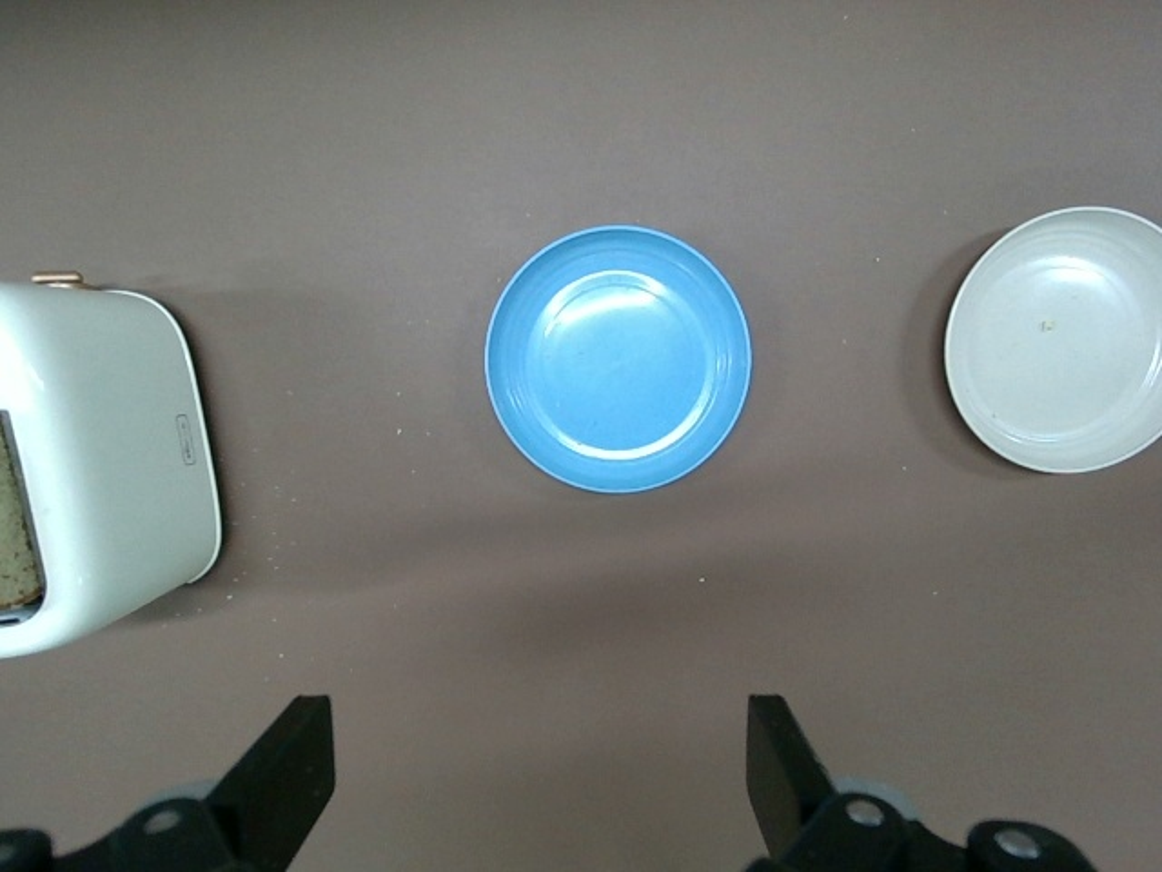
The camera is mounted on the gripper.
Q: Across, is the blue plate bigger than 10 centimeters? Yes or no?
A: yes
